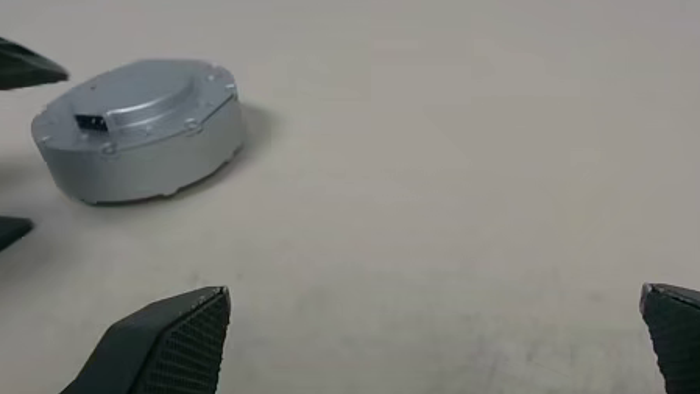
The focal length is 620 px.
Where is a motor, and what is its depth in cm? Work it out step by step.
Location: (141, 128)
Edges: (48, 169), (238, 93)
Size in the image = √((238 - 48)² + (169 - 93)²) = 205 px
Actual size ≈ 8.8 cm
Depth = focal length × actual size / size in the image = 620 × 8.8 / 205 = 26.6 cm
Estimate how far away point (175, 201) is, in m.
0.271
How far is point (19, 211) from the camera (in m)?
0.282
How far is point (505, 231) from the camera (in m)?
0.223
